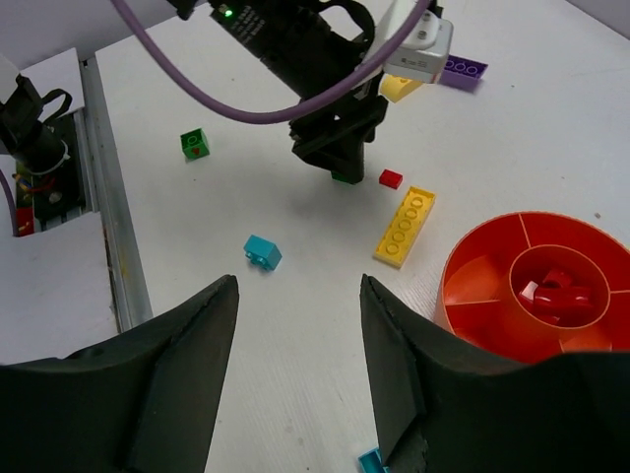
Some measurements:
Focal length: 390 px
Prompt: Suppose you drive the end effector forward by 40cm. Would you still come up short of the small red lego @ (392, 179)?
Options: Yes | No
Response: No

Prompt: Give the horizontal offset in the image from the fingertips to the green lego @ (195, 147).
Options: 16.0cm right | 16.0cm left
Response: 16.0cm left

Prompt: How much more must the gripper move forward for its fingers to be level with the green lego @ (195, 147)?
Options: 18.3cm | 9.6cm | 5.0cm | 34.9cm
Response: 34.9cm

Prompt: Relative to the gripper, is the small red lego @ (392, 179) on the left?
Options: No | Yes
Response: No

